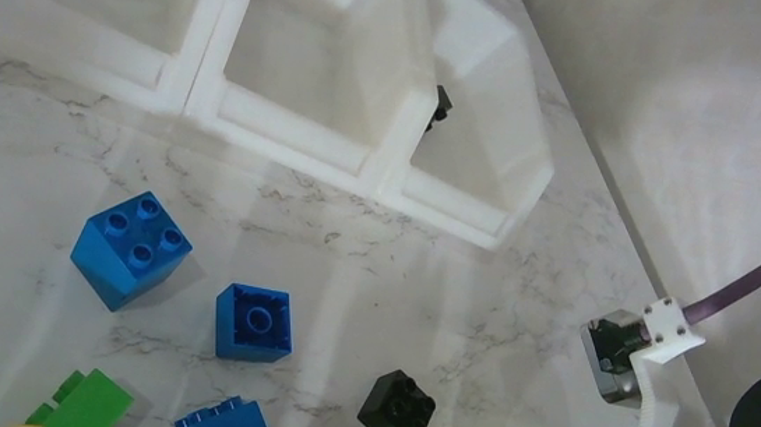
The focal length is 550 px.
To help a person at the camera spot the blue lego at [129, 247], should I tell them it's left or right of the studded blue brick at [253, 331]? left
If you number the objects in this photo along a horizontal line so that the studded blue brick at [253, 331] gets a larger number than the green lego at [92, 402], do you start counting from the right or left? left
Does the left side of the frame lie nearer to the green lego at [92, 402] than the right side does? yes
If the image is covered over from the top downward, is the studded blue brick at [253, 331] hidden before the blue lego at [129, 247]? no
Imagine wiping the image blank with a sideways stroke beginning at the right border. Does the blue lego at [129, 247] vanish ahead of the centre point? no
